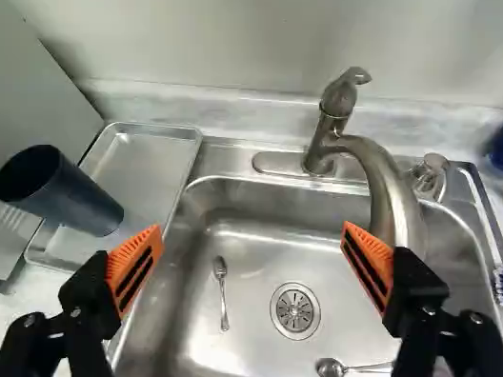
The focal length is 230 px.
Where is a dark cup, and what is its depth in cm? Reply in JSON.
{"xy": [49, 198], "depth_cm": 28.6}
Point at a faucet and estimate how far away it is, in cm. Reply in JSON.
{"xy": [396, 220], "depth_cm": 20.4}
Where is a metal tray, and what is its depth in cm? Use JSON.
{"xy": [140, 162], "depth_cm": 50.1}
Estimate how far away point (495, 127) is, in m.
0.404
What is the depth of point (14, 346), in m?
0.089
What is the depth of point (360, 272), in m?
0.151
